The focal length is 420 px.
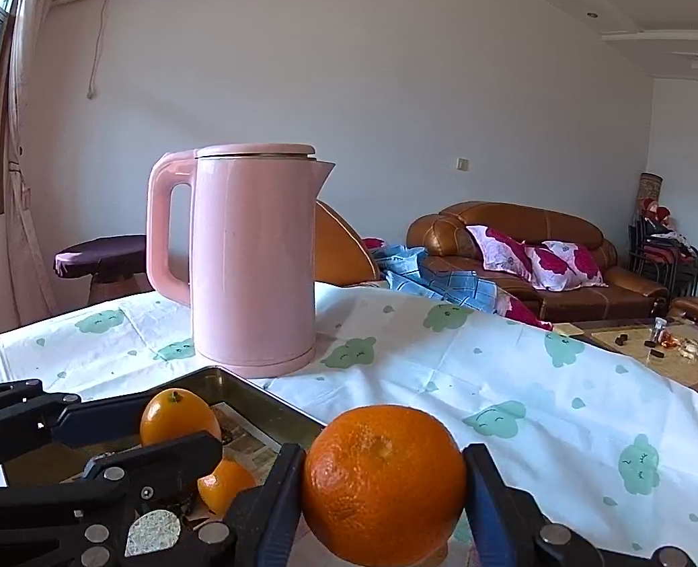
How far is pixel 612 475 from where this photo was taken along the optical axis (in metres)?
0.266

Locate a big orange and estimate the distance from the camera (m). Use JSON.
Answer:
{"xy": [384, 486], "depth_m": 0.088}

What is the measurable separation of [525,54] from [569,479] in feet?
11.417

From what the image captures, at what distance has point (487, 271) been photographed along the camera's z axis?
7.361 ft

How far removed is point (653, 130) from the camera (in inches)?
135.38

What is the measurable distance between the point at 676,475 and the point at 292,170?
45.3cm

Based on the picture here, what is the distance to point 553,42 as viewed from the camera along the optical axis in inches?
111.44

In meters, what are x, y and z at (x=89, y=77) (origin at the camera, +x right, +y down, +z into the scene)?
(-1.520, -1.269, 1.849)

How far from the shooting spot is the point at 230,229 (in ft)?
1.234

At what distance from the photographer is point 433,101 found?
2657 millimetres

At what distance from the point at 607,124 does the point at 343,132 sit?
2.687 meters

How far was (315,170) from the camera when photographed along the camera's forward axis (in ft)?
1.302

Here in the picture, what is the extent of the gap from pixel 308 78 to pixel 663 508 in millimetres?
2627

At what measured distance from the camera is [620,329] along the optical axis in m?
1.631

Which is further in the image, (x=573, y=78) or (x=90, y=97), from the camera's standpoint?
(x=573, y=78)

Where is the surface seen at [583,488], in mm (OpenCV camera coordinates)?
(181, 153, 252)

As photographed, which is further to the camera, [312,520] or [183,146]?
[183,146]

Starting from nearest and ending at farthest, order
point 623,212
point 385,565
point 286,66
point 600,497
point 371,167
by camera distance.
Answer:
point 385,565 < point 600,497 < point 286,66 < point 371,167 < point 623,212
